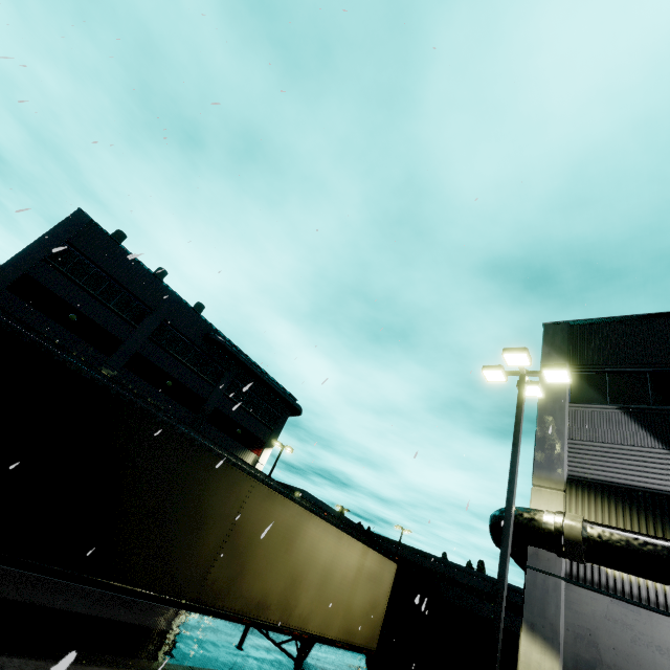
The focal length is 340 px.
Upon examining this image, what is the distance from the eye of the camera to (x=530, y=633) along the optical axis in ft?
30.7

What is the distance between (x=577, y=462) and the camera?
11.5 metres

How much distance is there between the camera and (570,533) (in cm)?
916

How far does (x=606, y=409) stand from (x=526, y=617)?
7324 millimetres

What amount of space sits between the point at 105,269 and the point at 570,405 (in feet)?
95.6

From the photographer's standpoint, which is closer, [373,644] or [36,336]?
[36,336]

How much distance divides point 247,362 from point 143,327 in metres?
9.06

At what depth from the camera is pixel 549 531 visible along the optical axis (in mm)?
9477

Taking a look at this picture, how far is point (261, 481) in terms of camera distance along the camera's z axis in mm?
8117

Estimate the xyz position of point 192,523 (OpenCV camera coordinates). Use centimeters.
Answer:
(-291, 385, 683)

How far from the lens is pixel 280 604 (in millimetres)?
8258

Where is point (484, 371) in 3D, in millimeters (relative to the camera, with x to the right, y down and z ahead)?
(5076, 1229, 11398)

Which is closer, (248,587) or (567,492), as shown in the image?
(248,587)

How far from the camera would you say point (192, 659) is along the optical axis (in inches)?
313

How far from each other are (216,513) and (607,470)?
1205 cm

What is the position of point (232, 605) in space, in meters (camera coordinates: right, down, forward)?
(-2.24, 5.94, 7.35)

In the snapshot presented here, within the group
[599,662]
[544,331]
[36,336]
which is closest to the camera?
[36,336]

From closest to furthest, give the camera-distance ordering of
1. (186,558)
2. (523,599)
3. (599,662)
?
(186,558) → (599,662) → (523,599)

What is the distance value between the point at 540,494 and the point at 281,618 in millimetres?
8977

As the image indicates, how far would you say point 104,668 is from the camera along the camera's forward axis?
18.1 feet

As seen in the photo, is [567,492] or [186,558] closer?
[186,558]

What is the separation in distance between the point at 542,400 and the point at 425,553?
6416 cm

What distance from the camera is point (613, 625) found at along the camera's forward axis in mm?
8773
